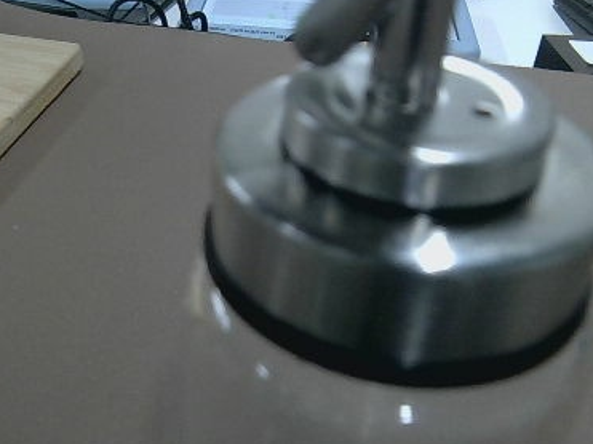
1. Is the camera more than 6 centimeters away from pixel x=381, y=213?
Yes
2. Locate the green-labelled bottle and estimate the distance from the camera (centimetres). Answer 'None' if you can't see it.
None
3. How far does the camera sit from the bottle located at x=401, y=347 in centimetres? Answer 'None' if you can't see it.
8 centimeters
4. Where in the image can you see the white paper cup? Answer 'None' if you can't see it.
None
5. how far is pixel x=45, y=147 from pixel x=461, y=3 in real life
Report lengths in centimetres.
56 centimeters
